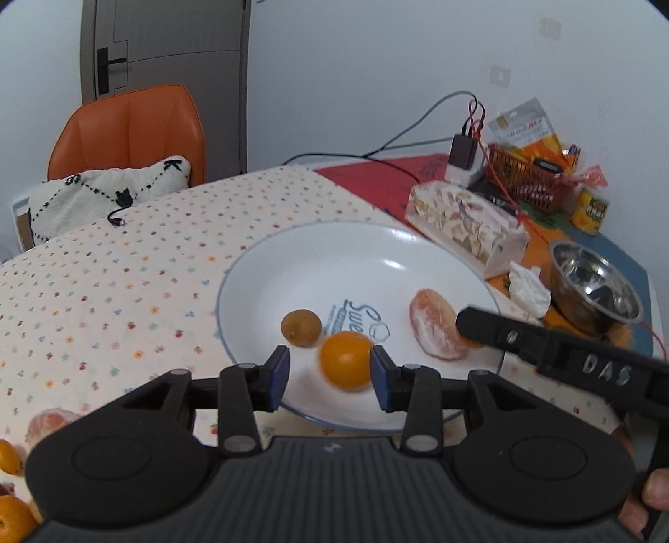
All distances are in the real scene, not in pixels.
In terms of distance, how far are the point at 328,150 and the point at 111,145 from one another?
0.81 meters

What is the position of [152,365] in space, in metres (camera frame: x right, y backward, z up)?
(-0.131, -0.195, -0.063)

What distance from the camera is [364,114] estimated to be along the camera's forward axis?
0.96 m

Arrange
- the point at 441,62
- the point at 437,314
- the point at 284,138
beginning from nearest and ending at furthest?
the point at 437,314 < the point at 441,62 < the point at 284,138

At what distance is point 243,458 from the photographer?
5.4cm

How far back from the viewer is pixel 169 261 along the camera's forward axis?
291 millimetres

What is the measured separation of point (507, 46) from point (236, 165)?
156.0cm

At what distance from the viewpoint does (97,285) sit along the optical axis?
9.87 inches

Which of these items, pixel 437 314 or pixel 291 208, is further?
pixel 291 208

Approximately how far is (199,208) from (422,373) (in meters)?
0.38

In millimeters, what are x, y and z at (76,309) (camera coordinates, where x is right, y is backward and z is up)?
(-244, -222, -28)

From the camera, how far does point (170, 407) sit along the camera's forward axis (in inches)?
2.82

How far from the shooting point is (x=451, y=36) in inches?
23.80

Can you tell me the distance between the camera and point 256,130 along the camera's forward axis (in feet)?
4.98

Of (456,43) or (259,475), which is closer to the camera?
(259,475)

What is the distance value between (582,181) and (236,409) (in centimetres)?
72.2

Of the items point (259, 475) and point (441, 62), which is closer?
point (259, 475)

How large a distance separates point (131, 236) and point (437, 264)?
0.35 m

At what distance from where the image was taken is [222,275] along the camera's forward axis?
11.04 inches

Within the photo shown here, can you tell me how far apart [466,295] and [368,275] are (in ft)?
0.29

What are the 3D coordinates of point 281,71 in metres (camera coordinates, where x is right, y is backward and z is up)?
(-0.230, -1.186, 0.954)

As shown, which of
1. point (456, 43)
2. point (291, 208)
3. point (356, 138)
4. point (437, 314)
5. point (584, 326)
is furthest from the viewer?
point (356, 138)

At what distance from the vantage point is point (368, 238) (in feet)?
0.96
